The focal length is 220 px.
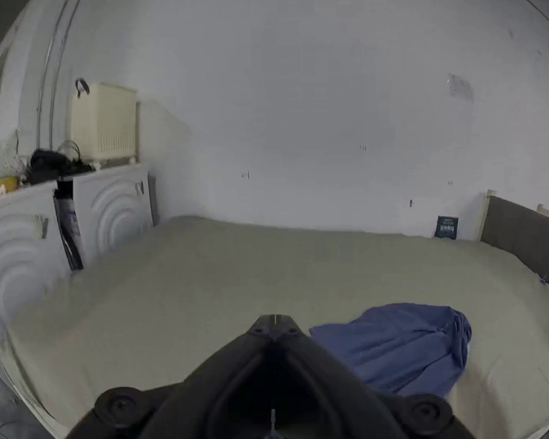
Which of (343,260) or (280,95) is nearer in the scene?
(343,260)

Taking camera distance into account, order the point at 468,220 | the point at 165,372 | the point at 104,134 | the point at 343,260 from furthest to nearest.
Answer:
the point at 468,220
the point at 104,134
the point at 343,260
the point at 165,372

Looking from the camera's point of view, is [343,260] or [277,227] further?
[277,227]

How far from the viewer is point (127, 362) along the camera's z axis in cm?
31.8

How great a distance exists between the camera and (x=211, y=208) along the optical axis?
130.6cm

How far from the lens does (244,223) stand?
1295mm

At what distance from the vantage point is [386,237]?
106.8 centimetres

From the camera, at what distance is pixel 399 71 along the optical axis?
93.6 centimetres

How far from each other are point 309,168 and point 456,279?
88.7cm

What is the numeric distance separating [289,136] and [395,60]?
79.2cm

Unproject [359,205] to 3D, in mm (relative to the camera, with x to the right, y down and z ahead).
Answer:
(476, -79, 1178)

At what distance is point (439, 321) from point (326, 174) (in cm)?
90.3

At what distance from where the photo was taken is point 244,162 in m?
1.20

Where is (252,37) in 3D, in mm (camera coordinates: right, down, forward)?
(-131, -1055, 994)

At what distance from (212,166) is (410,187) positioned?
1152 mm

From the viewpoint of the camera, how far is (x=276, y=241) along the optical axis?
3.213 ft

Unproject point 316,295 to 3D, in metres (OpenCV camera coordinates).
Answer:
(0.118, 0.215, 0.588)

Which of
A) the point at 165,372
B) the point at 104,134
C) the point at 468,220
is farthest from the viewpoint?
the point at 468,220

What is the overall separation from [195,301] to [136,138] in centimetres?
126.9

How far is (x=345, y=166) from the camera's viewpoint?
3.716 feet

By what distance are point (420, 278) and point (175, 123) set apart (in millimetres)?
1480

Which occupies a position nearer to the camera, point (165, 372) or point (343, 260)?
point (165, 372)

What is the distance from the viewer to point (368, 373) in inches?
12.87
